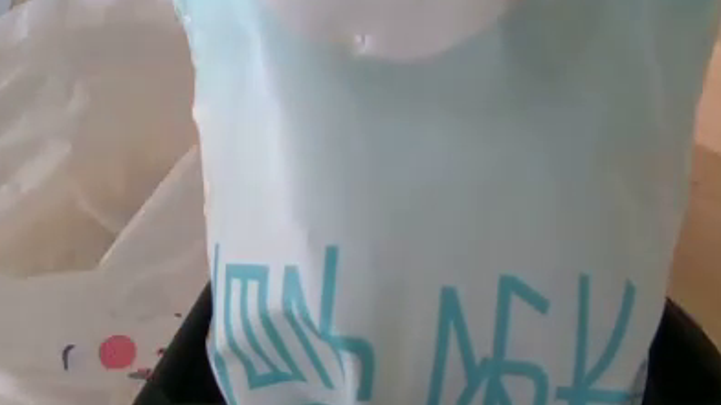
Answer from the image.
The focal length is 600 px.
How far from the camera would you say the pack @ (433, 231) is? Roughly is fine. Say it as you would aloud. Seventy-one millimetres
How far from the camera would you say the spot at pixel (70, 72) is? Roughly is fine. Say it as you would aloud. Four hundred eleven millimetres
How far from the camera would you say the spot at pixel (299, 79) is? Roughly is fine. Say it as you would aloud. Seventy-three millimetres
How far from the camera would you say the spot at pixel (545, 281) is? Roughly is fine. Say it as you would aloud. Seventy-one millimetres
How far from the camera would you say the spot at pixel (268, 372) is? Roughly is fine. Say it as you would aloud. Seventy-eight millimetres
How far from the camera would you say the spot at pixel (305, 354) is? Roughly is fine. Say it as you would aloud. Seventy-six millimetres
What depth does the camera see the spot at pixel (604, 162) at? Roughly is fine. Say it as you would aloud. Seventy-one millimetres
